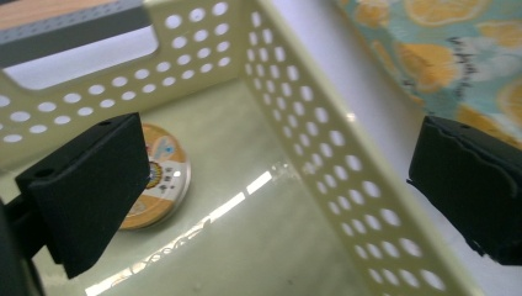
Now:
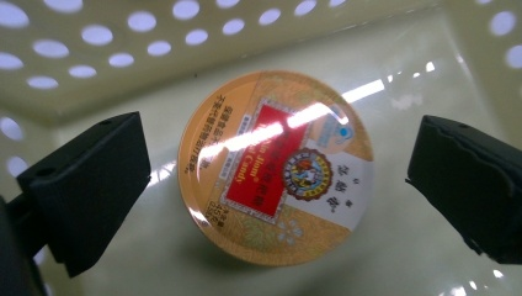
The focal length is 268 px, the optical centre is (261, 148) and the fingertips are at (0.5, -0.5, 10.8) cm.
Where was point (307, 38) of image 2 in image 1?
[161, 103]
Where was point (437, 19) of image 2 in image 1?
[240, 84]
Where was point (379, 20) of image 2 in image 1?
[203, 89]
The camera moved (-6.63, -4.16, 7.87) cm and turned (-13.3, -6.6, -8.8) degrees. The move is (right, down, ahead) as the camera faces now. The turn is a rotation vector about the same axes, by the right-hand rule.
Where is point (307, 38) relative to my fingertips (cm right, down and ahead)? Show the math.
Match in image 1: (161, 103)
Lens distortion: small
Without the rotation = (161, 103) rotated by (13.3, 6.6, 8.8) degrees = (202, 25)
Shift in x = 202 - 307 = -105 px
Pixels from centre = 202 - 261 = -59 px
Depth = (focal length · move right - pixels from centre · move ahead) / shift = (268 · (-6.63) - (-59) · 7.87) / (-105) = (-1776.84 - (-464.33)) / (-105) = -1312.51 / (-105) = 12.5 cm
Right of the camera = (x - centre x) · depth / focal length = (307 - 261) · 12.5 / 268 = 2.1 cm
Down from the camera = (y - centre y) · depth / focal length = (38 - 148) · 12.5 / 268 = -5.1 cm
From the fingertips = (right, down, depth) - fingertips = (2.1, -5.1, 12.5) - (0.5, -0.5, 10.8) = (1.6, -4.6, 1.7) cm
Between the fingers? no
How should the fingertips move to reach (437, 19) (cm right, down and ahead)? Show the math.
Match in image 1: (240, 84)
Lens distortion: small
Without the rotation = (240, 84) rotated by (13.3, 6.6, 8.8) degrees = (286, 13)
Shift in x = 286 - 437 = -151 px
Pixels from centre = 286 - 261 = 25 px
Depth = (focal length · move right - pixels from centre · move ahead) / shift = (268 · (-6.63) - 25 · 7.87) / (-151) = (-1776.84 - 196.75) / (-151) = -1973.59 / (-151) = 13.1 cm
Right of the camera = (x - centre x) · depth / focal length = (437 - 261) · 13.1 / 268 = 8.6 cm
Down from the camera = (y - centre y) · depth / focal length = (19 - 148) · 13.1 / 268 = -6.3 cm
From the fingertips = (right, down, depth) - fingertips = (8.6, -6.3, 13.1) - (0.5, -0.5, 10.8) = (8.1, -5.8, 2.3) cm
Between the fingers? no
